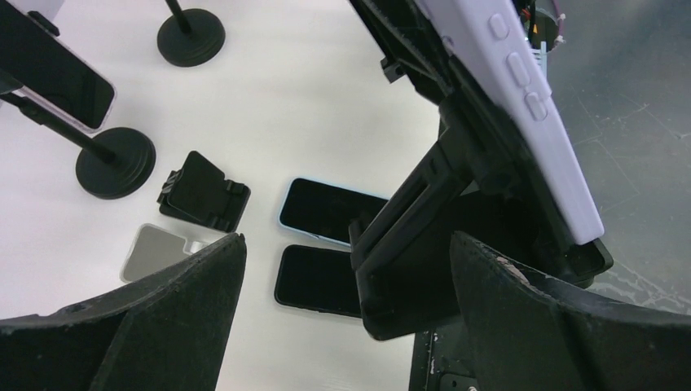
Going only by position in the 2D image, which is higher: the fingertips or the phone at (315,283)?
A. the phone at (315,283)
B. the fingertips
B. the fingertips
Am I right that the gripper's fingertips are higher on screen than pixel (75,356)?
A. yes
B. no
A. yes
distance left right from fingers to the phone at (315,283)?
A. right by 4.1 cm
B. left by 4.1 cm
B. left by 4.1 cm
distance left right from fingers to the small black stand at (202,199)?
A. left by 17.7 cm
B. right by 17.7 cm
A. left by 17.7 cm
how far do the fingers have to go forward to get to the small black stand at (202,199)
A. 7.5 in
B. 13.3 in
A. 7.5 in
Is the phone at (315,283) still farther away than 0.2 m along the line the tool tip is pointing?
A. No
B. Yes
A. No
